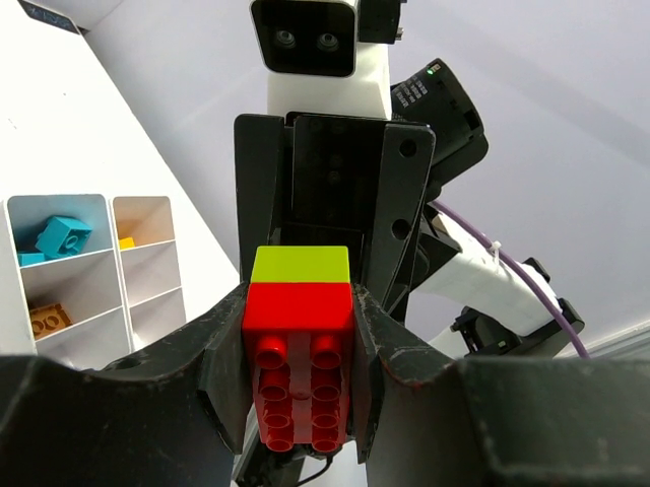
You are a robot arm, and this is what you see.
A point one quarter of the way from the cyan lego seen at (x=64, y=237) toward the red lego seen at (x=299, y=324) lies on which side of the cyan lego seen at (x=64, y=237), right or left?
right
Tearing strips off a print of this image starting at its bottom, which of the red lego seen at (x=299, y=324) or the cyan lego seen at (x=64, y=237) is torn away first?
the red lego
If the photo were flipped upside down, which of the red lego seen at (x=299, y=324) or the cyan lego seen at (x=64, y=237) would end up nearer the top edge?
the red lego
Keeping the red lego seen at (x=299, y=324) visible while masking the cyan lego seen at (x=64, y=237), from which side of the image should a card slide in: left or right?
left
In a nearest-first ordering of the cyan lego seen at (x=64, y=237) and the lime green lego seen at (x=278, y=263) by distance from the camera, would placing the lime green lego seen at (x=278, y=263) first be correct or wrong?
correct
